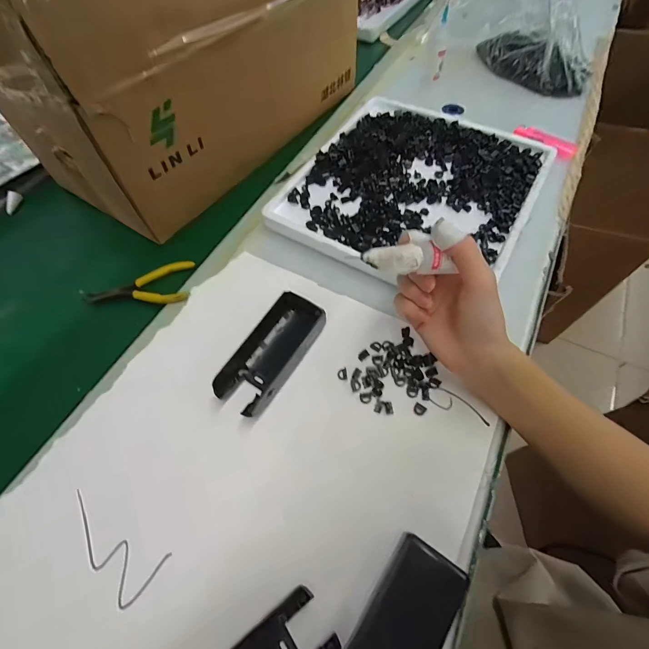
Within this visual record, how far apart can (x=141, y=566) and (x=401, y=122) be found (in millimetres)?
533

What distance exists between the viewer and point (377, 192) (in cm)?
39.2

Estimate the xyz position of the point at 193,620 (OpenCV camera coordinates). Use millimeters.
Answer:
(-93, 210, 244)

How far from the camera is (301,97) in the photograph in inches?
19.18

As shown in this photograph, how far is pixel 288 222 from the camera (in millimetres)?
373

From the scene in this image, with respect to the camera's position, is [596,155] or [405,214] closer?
[405,214]

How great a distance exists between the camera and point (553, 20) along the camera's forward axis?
19.20 inches

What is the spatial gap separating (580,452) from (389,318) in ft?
0.603

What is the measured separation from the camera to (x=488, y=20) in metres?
0.556

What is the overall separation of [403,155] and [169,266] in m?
0.309

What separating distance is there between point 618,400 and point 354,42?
1.150 m

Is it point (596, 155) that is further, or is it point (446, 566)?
point (596, 155)

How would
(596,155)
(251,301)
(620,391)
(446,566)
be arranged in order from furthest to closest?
(620,391)
(596,155)
(251,301)
(446,566)

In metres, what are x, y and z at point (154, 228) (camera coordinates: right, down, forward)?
(-0.189, -0.107, 0.383)

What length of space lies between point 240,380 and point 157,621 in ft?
0.561

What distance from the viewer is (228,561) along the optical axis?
0.910 feet

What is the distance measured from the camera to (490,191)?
387 mm

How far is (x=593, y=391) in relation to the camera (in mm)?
1052

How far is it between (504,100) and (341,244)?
41.7cm

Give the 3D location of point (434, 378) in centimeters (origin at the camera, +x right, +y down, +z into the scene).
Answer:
(9.4, 4.6, 29.4)

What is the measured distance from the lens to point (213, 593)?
26.0cm

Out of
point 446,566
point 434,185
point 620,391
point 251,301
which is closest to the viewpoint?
point 446,566
